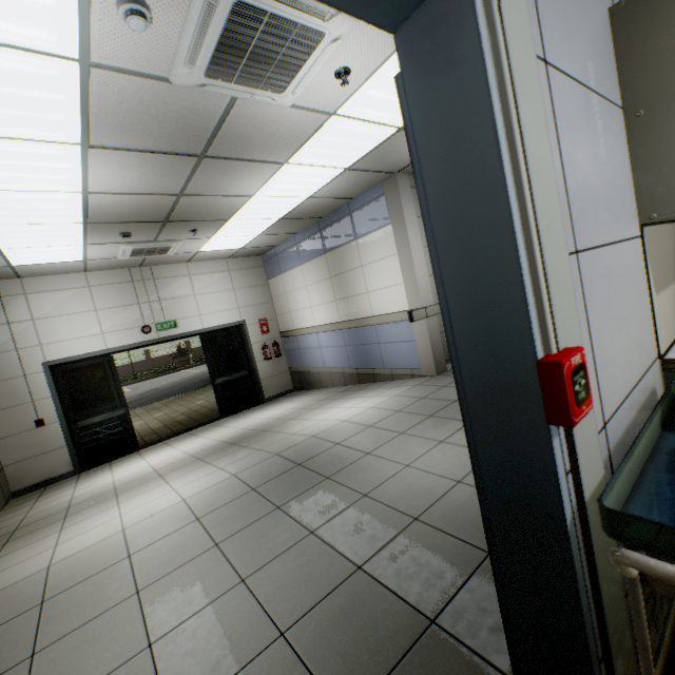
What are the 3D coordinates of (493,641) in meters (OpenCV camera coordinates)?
(0.63, 1.23, 1.36)

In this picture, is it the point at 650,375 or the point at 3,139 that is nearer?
the point at 650,375

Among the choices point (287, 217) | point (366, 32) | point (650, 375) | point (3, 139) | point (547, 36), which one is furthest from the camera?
point (287, 217)

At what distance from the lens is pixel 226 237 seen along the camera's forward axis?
6.73 metres

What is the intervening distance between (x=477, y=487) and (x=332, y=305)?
6.40m

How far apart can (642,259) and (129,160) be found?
405 centimetres

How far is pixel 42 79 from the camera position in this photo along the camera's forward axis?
217 cm

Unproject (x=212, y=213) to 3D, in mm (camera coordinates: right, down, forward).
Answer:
(-1935, -1919, 5227)

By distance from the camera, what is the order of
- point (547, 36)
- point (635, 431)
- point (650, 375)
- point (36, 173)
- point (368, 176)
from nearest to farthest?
point (547, 36) < point (635, 431) < point (650, 375) < point (36, 173) < point (368, 176)

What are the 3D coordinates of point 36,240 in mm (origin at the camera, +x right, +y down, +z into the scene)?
(-4224, -1354, 4734)

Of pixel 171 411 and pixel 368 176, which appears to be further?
pixel 171 411

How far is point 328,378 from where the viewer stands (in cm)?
809

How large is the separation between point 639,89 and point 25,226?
582cm

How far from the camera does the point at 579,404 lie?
28.1 inches

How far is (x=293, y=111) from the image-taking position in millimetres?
3104

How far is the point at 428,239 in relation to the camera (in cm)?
100

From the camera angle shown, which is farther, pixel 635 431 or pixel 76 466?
pixel 76 466

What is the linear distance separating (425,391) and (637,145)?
3855 mm

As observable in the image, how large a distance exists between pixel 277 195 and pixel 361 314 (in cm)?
269

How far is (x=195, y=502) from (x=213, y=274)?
6.46m

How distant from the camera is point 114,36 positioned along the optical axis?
1988 millimetres

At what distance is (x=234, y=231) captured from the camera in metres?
6.43

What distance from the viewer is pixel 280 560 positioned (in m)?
2.10
